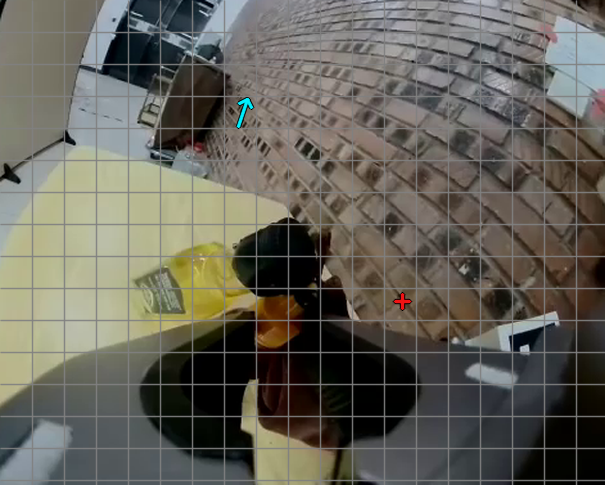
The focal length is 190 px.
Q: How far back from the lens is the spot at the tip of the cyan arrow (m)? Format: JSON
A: {"estimate_m": 1.08}
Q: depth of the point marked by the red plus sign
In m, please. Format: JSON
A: {"estimate_m": 0.39}
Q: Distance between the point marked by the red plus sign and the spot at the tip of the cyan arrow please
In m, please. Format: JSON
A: {"estimate_m": 1.42}
